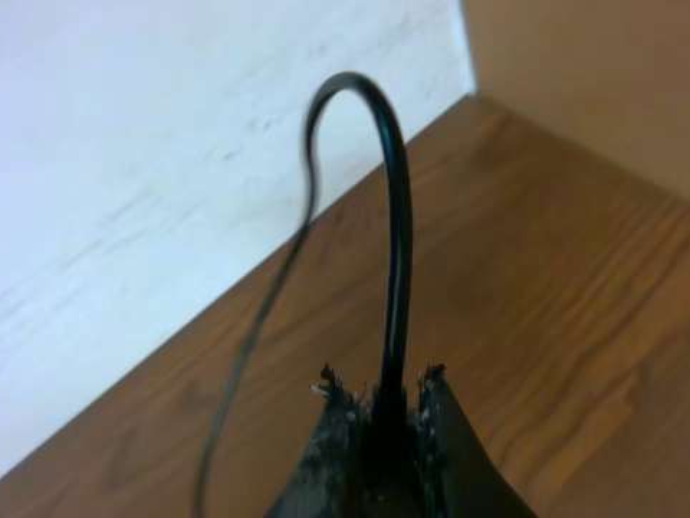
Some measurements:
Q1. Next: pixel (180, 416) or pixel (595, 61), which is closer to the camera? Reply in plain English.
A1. Looks like pixel (595, 61).

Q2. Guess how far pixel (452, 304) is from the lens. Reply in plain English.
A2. About 16.4 inches.

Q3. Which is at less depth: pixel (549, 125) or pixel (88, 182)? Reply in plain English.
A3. It looks like pixel (88, 182) is nearer.

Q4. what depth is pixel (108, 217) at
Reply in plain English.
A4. Roughly 16.2 inches.

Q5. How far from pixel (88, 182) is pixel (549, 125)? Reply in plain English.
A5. I get 17.3 inches.

